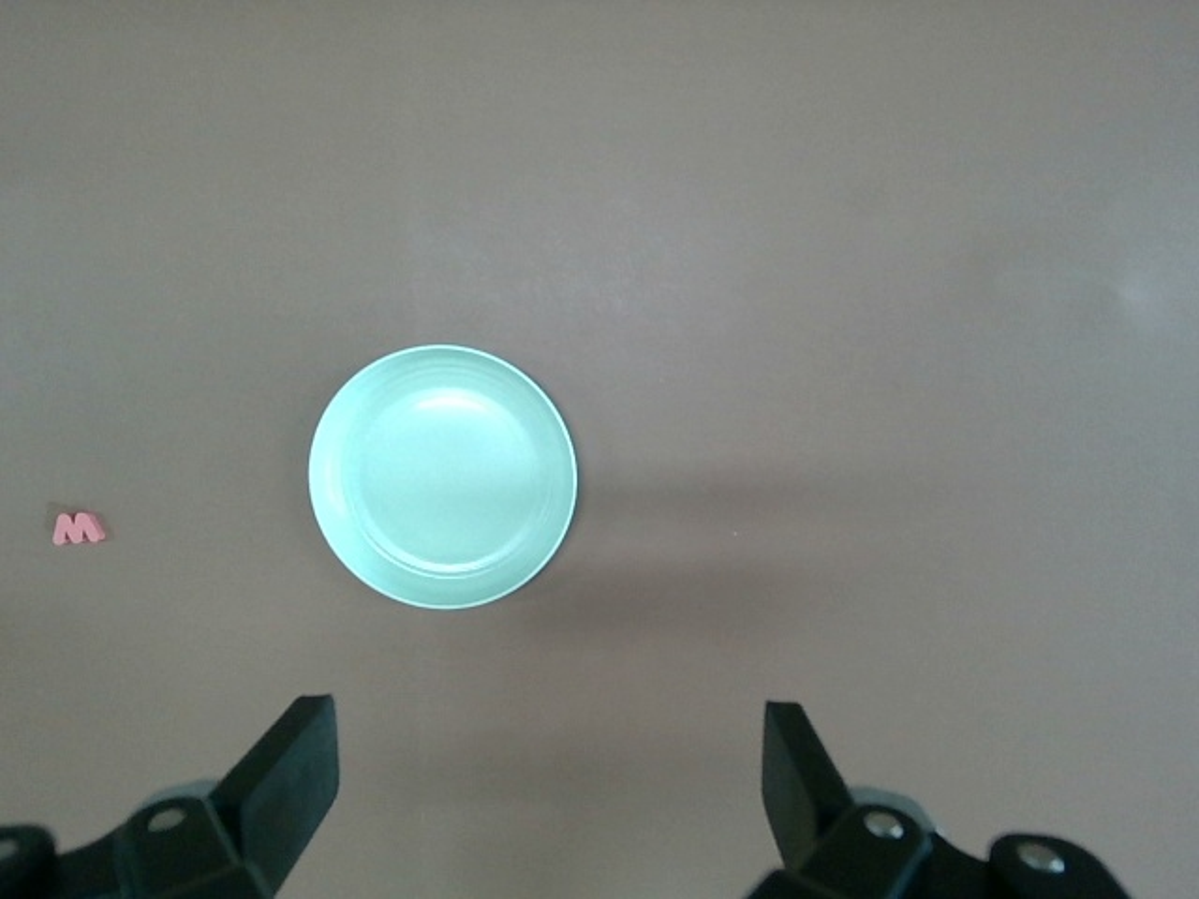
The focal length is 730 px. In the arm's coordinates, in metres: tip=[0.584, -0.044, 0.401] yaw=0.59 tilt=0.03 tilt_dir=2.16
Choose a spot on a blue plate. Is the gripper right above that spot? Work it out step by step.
Blue plate: pixel (443, 472)
Spot straight below the gripper: (585, 485)
Error right in the image ≈ -0.109 m
Error up in the image ≈ 0.012 m
Image right, in the arm's axes = (cos(yaw), sin(yaw)) = (cos(0.59), sin(0.59)) = (0.831, 0.556)
Image up, in the arm's axes = (-sin(yaw), cos(yaw)) = (-0.556, 0.831)
Move = error right × image right + error up × image up = -0.109 × (0.831, 0.556) + 0.012 × (-0.556, 0.831) = (-0.097, -0.051) m
New position = tip + move = (0.584, -0.044) + (-0.097, -0.051) = (0.487, -0.095) m
Length of the move = √((-0.097)² + (-0.051)²) = 0.110 m
Lined up (within 0.02 m)? 0.110 ≥ 0.02, so no
